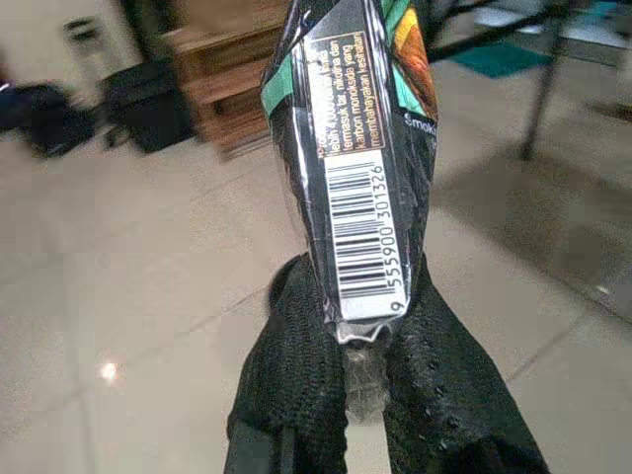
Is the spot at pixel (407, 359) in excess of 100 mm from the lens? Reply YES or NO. NO
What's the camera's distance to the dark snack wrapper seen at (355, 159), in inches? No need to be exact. 3 in
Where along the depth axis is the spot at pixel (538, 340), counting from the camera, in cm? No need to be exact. 88 cm
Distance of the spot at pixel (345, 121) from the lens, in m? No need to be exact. 0.07 m
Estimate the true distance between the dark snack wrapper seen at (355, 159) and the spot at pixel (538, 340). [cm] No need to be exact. 97 cm
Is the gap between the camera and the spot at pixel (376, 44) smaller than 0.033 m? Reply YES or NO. NO
